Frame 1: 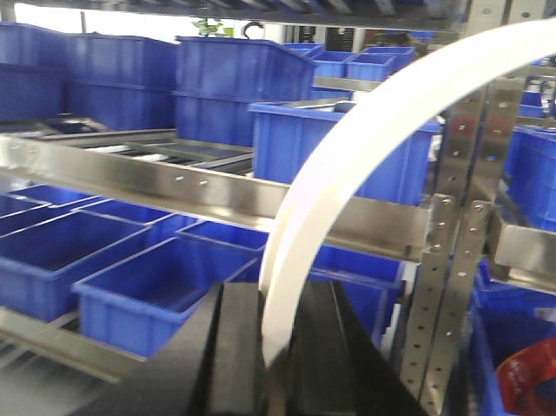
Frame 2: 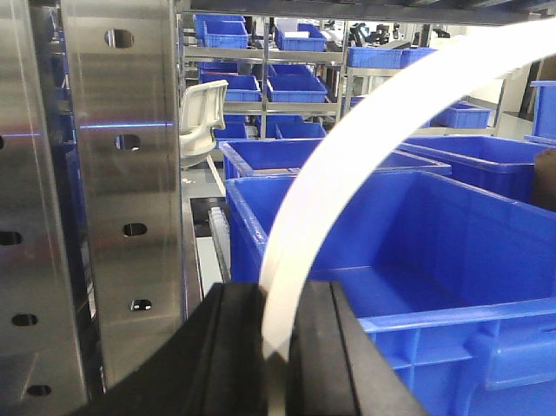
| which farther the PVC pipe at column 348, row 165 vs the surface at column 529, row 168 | the surface at column 529, row 168 |
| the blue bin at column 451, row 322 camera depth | 26.0 cm |
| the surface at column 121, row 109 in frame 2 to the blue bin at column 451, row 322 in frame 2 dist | 22.4 cm |
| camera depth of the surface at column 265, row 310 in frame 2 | 9.9 cm |
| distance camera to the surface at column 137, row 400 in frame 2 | 7.0 cm |
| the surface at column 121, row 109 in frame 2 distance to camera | 21.4 cm |
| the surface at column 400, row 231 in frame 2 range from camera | 70.6 cm |
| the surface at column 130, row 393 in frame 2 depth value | 7.1 cm |
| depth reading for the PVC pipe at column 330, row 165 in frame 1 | 8.7 cm |
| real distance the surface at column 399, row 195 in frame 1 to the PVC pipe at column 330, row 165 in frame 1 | 81.6 cm |
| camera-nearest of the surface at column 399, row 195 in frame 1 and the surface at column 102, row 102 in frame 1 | the surface at column 399, row 195 in frame 1 |
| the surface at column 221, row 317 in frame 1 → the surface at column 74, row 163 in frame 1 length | 104.3 cm |
